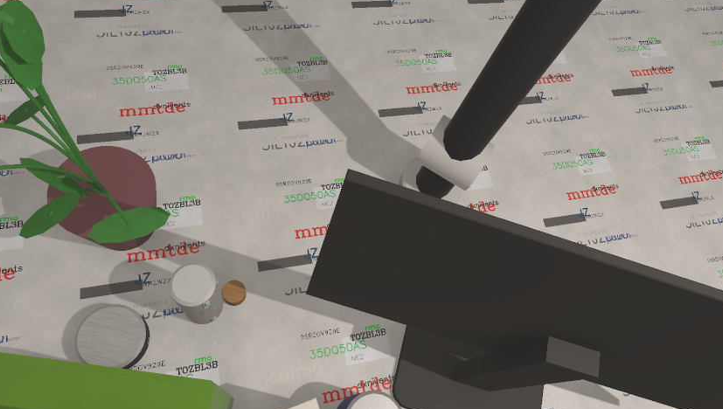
(1) If I drew a straight line from the can seen at column 197, row 293 to the cylinder seen at column 233, row 293, how long would it be? Answer in a sentence.
Solution: In the real scene, the can seen at column 197, row 293 and the cylinder seen at column 233, row 293 are separated by 12.1 centimetres, point to point.
(2) If I drew a straight line from the monitor seen at column 518, row 308 to point column 368, row 97, how long would it be? Answer in a sentence.
Solution: In the real scene, the monitor seen at column 518, row 308 and point column 368, row 97 are separated by 54.8 centimetres, point to point.
(3) If I drew a straight line from point column 434, row 377 to point column 442, row 197, how long would it be? Answer in a sentence.
Solution: In the real scene, point column 434, row 377 and point column 442, row 197 are separated by 27.2 centimetres, point to point.
